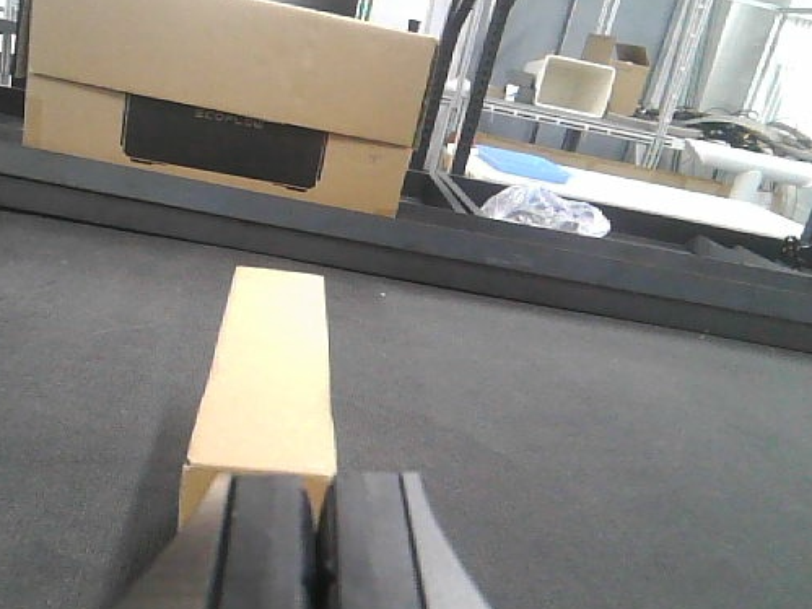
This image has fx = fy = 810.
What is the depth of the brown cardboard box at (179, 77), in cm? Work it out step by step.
Actual span ~ 46.1 cm
Edge pixels: (30, 48), (415, 124)
Apparent span = sqrt((415 - 30)**2 + (124 - 48)**2) = 392 px
Distance from the camera = focal length * actual span / apparent span = 810 * 46.1 / 392 = 95.3 cm
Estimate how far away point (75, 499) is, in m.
0.495
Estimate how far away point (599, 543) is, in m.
0.567
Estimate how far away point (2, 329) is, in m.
0.692
